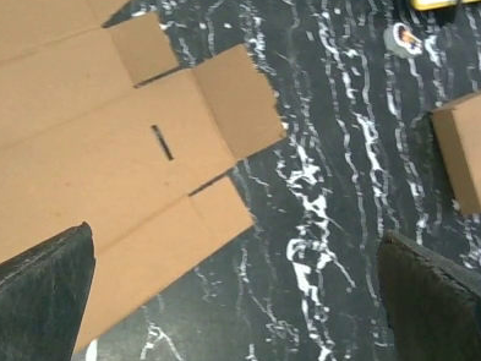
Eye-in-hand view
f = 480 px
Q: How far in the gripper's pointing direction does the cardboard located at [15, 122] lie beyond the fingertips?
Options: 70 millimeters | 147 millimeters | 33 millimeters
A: 147 millimeters
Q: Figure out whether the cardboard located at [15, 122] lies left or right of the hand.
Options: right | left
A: left
